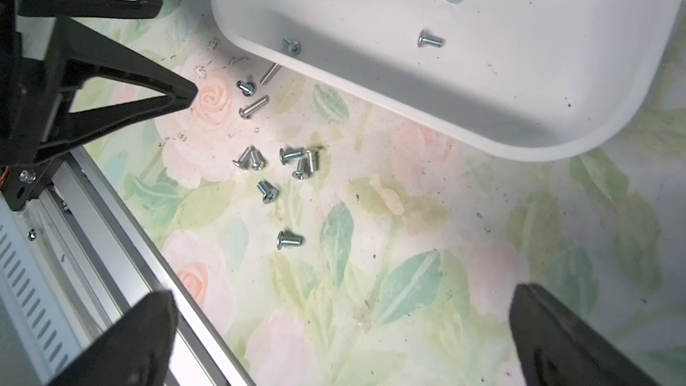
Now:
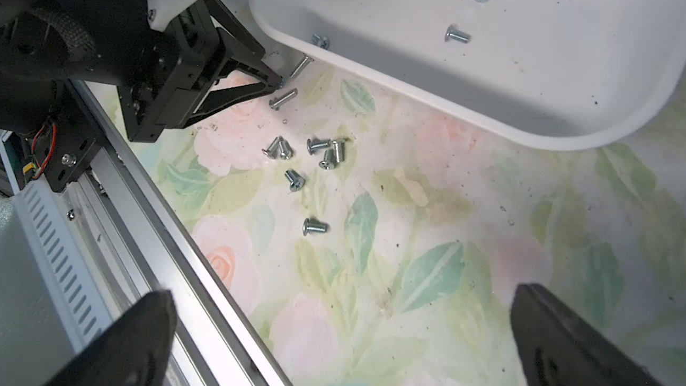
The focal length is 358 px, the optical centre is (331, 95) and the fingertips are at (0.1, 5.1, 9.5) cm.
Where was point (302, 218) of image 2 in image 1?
[277, 231]
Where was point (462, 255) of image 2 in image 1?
[439, 264]
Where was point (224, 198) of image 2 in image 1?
[195, 212]
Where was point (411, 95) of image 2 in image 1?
[382, 105]
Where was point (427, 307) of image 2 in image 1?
[405, 318]
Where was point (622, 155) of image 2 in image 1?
[595, 157]
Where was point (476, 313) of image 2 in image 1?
[454, 323]
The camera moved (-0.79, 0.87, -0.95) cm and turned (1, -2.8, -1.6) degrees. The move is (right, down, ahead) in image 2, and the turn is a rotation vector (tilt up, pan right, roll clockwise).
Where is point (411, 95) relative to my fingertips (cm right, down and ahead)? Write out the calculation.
Match in image 1: (382, 105)
Lens distortion: small
With the camera's turn undone = (382, 105) rotated by (-1, 2.8, 1.6) degrees = (400, 113)
Parallax in y = 113 - 95 = 18 px
Pixels from centre = 113 - 95 = 18 px
Depth = (focal length * move down - pixels from centre * move ahead) / parallax = (358 * 0.87 - 18 * (-0.95)) / 18 = (311.46 - (-17.1)) / 18 = 328.56 / 18 = 18.3 cm
Right of the camera = (x - centre x) * depth / focal length = (411 - 331) * 18.3 / 358 = 4.1 cm
Down from the camera = (y - centre y) * depth / focal length = (95 - 95) * 18.3 / 358 = 0.0 cm
Offset = (right, down, depth) - fingertips = (4.1, 0.0, 18.3) - (0.1, 5.1, 9.5) = (4.0, -5.1, 8.8) cm
If I closed now, would that point be between the fingertips? no
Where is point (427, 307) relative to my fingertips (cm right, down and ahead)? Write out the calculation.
Match in image 1: (405, 318)
Lens distortion: small
With the camera's turn undone = (405, 318) rotated by (-1, 2.8, 1.6) degrees = (418, 332)
Parallax in y = 332 - 307 = 25 px
Pixels from centre = 332 - 95 = 237 px
Depth = (focal length * move down - pixels from centre * move ahead) / parallax = (358 * 0.87 - 237 * (-0.95)) / 25 = (311.46 - (-225.15)) / 25 = 536.61 / 25 = 21.5 cm
Right of the camera ≈ 5.7 cm
Down from the camera ≈ 11.9 cm
Offset = (right, down, depth) - fingertips = (5.7, 11.9, 21.5) - (0.1, 5.1, 9.5) = (5.6, 6.8, 12.0) cm
If I closed now, would that point be between the fingertips? no
